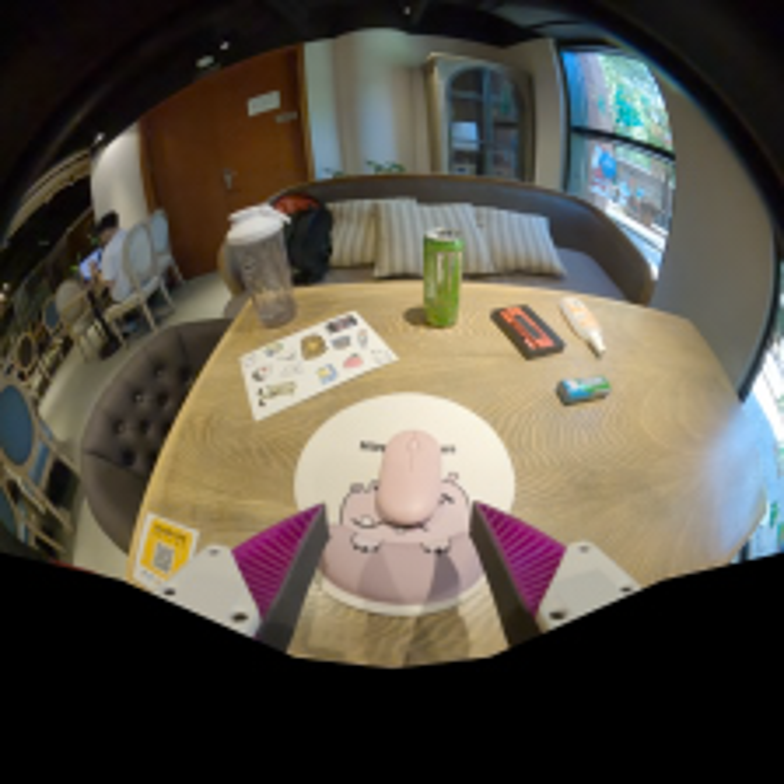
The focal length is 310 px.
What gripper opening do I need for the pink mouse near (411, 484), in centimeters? 5.9
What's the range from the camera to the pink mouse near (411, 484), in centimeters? 28.9
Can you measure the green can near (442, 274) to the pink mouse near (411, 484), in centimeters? 28.7
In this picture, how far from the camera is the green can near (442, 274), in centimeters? 40.8
